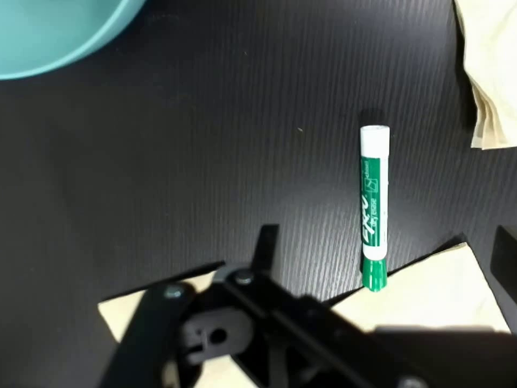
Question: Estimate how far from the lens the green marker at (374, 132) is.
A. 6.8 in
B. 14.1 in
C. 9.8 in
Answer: C

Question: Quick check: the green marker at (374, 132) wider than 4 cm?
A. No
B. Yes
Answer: A

